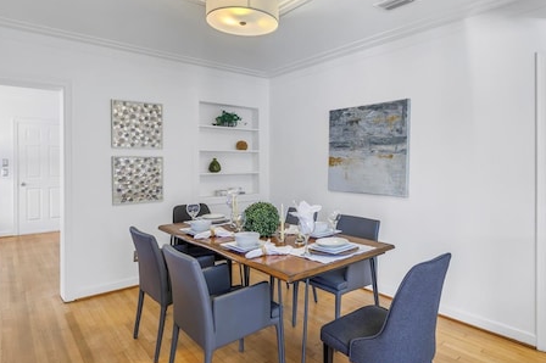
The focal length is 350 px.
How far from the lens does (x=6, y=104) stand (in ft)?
22.3

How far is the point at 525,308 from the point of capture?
2384 mm

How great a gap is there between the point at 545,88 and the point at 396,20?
1.27 meters

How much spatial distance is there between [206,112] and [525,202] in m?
3.72

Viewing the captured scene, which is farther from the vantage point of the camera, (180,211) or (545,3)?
(180,211)

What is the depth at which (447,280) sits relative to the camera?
287 cm

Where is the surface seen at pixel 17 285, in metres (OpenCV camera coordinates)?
(-2.73, 1.12, 4.19)

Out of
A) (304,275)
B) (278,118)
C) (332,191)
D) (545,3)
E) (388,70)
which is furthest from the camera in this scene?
(278,118)

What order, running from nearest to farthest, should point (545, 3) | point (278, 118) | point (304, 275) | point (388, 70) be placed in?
1. point (304, 275)
2. point (545, 3)
3. point (388, 70)
4. point (278, 118)

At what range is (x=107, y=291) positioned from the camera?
3873 millimetres

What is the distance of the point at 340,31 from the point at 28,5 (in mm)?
2502

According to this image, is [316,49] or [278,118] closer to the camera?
[316,49]

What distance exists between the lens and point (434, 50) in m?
2.89

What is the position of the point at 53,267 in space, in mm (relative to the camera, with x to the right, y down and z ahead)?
(-2766, 1086, 4871)

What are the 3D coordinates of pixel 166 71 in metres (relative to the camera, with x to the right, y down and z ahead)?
(-1.19, -1.27, 4.11)

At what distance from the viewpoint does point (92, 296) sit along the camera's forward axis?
3770 millimetres

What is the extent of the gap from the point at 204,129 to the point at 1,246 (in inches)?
159

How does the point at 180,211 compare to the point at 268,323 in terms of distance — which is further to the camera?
the point at 180,211

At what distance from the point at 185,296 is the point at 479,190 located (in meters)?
2.29

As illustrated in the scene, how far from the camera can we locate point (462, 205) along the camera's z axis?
2752 millimetres

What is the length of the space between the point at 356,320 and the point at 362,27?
2.44 meters

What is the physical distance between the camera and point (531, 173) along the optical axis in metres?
2.32

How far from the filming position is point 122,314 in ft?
10.9
